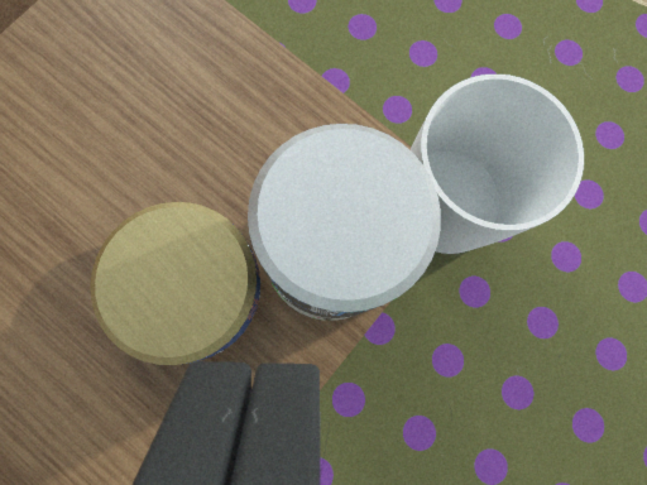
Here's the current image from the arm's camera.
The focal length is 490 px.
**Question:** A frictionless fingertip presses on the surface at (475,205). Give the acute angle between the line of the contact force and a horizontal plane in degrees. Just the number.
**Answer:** 90

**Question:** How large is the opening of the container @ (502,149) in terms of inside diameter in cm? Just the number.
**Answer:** 7

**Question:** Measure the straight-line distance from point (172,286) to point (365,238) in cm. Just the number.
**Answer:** 12

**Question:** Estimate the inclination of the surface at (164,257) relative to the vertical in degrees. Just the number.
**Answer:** 90

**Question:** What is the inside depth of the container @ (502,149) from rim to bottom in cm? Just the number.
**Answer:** 8

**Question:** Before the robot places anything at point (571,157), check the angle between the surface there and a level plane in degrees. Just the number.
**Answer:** 89

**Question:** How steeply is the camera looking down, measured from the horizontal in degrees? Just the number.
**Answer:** 79

